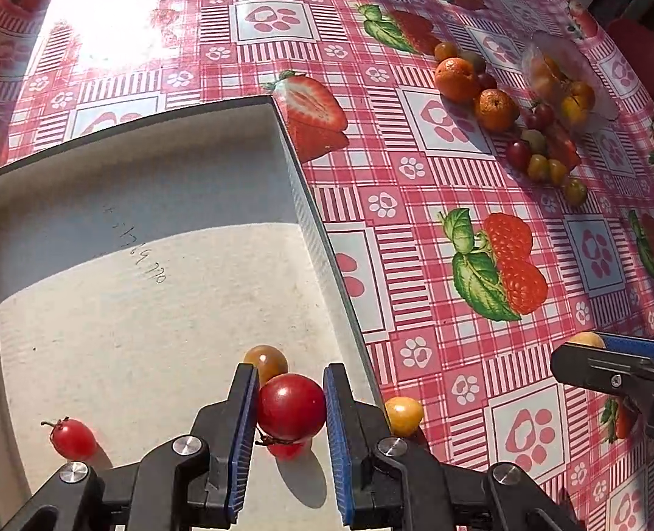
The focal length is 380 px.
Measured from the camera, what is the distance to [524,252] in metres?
0.25

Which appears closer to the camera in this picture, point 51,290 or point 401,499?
point 401,499

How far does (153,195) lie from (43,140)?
0.361 feet

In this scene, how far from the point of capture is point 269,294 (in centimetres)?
19.4

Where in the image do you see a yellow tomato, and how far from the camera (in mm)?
(404, 415), 174 mm

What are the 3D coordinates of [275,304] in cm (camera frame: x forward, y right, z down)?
(19.3, -2.6, 2.0)

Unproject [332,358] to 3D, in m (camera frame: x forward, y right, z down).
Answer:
(0.191, 0.003, 0.048)

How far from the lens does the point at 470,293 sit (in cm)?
22.4

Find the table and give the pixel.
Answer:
(410, 240)

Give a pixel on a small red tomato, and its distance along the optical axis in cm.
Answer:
(73,438), 13.3 cm

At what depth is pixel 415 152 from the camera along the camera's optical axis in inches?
9.93

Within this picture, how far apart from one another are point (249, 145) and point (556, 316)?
0.789 feet

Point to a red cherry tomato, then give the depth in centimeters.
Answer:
(291,406), 10.2 centimeters

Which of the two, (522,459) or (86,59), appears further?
(86,59)

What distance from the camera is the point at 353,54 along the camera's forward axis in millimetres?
277

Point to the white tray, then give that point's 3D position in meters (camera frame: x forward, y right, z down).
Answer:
(142, 253), at (0.185, -0.099, -0.007)

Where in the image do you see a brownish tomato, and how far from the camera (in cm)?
(267, 360), 16.7 cm

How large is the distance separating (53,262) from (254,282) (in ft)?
0.39

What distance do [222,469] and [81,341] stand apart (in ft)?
0.47

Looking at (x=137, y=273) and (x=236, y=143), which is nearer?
(x=137, y=273)

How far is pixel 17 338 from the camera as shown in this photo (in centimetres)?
15.4

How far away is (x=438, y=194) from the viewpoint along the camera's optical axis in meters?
0.24

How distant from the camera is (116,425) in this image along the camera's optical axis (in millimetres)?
155
